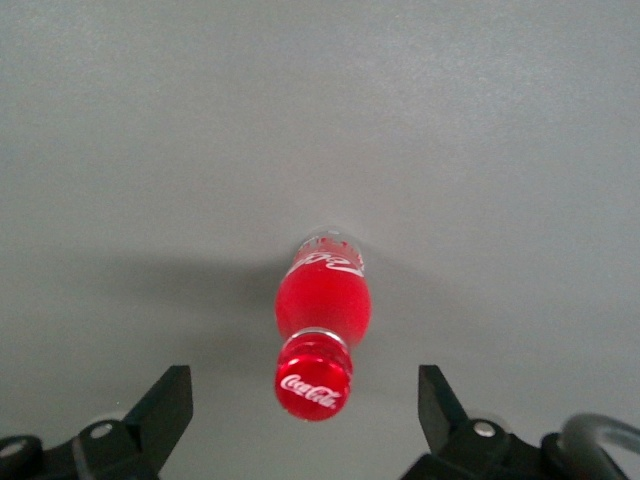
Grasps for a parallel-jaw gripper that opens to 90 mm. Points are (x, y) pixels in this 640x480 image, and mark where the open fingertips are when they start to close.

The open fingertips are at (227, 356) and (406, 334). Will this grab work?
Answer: Yes

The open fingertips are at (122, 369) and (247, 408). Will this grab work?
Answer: No

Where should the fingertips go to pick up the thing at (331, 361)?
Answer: [[255, 341], [376, 351]]

